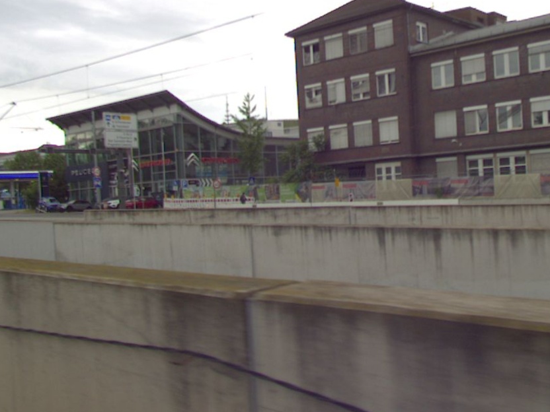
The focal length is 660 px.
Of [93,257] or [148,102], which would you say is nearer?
[93,257]

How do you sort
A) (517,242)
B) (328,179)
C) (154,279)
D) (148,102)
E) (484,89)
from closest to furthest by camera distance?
(517,242) < (154,279) < (484,89) < (328,179) < (148,102)

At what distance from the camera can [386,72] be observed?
5299cm

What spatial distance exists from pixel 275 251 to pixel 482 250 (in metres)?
5.45

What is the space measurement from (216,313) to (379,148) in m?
38.3

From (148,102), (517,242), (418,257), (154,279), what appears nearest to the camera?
(517,242)

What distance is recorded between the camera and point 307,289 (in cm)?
1515

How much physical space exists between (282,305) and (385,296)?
3045 mm

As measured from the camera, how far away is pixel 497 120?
47.5 m

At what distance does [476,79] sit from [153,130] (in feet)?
127

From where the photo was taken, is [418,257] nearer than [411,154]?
Yes

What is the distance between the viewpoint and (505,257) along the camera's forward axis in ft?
38.1

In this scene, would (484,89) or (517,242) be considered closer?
(517,242)

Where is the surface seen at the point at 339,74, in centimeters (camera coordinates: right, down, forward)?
(559, -1102, 5630)

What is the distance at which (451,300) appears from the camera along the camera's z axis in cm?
1247

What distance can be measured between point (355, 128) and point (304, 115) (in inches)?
233

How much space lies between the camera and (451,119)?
165 ft

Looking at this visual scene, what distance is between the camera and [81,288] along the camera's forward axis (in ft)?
74.4

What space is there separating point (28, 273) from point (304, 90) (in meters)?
38.1

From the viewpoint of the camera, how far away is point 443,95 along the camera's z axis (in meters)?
50.5

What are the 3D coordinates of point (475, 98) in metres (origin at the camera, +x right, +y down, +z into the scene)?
(15.09, -7.87, 48.48)

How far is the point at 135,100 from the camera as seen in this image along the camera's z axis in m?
73.9

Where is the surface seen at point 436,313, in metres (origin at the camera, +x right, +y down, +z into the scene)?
(3.17, 2.05, 12.69)
